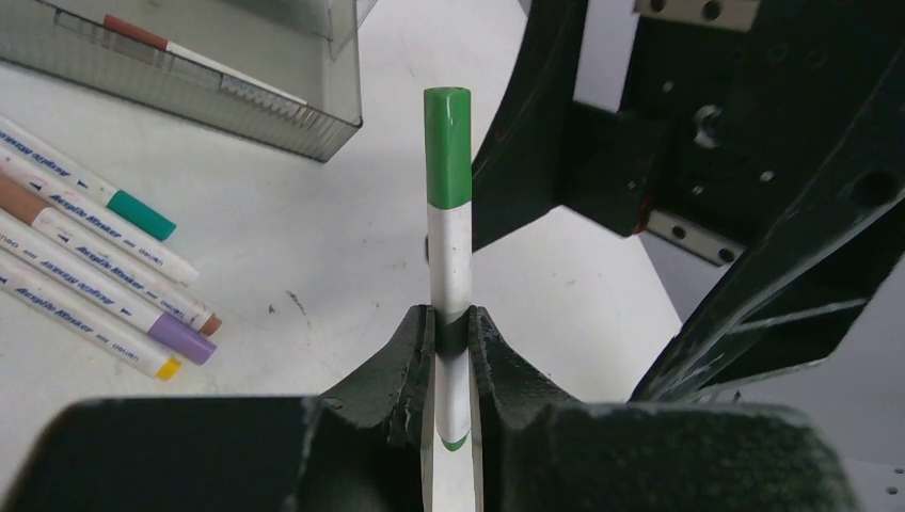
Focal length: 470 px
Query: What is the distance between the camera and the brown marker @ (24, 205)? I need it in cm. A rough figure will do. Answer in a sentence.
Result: The estimated depth of the brown marker @ (24, 205) from the camera is 21 centimeters.
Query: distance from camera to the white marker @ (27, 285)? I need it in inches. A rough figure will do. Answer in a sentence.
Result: Relative to the camera, the white marker @ (27, 285) sits at a depth of 8 inches.
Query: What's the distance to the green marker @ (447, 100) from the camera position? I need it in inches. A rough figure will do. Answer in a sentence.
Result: Relative to the camera, the green marker @ (447, 100) sits at a depth of 5 inches.
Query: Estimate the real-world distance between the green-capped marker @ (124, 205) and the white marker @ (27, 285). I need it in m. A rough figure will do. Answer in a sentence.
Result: distance from the green-capped marker @ (124, 205) to the white marker @ (27, 285) is roughly 0.06 meters
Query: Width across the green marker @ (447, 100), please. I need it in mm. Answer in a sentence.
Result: For the green marker @ (447, 100), the width is 12 millimeters.
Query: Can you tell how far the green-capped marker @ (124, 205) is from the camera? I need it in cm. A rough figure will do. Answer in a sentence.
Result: From the lens, the green-capped marker @ (124, 205) is about 23 centimeters away.
